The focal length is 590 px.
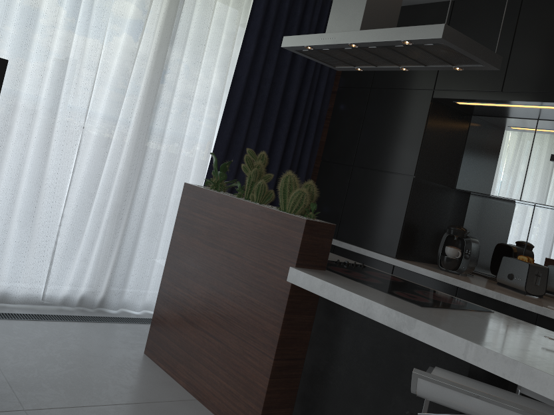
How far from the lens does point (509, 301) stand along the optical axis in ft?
10.8

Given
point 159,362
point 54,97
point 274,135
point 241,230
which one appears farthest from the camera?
point 274,135

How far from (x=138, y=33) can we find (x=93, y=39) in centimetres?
28

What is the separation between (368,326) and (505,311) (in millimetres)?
1360

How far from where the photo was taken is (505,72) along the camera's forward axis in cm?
353

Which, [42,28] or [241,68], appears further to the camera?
[241,68]

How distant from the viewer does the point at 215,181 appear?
3.11 meters

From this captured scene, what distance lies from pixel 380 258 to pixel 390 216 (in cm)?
29

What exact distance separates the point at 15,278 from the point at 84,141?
90 centimetres

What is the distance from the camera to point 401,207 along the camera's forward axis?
3.99 m

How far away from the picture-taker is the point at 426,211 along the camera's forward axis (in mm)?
4087

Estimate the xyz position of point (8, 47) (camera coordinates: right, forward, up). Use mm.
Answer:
(-1527, 3249, 908)

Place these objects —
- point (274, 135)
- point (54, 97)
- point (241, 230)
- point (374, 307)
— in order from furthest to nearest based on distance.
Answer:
point (274, 135)
point (54, 97)
point (241, 230)
point (374, 307)

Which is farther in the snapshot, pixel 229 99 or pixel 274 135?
pixel 274 135

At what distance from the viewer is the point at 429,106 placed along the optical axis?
12.9 feet

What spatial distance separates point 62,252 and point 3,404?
142cm

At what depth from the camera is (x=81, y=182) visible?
3649 mm

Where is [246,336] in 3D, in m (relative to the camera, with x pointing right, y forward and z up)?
(-0.13, 2.63, -0.56)

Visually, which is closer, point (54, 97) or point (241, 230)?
point (241, 230)

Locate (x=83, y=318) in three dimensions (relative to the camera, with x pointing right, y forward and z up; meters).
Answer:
(-1.18, 3.63, -0.68)

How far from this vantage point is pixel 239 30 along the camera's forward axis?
4117 millimetres

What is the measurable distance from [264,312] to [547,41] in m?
2.28

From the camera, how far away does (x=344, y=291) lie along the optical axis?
7.17 feet
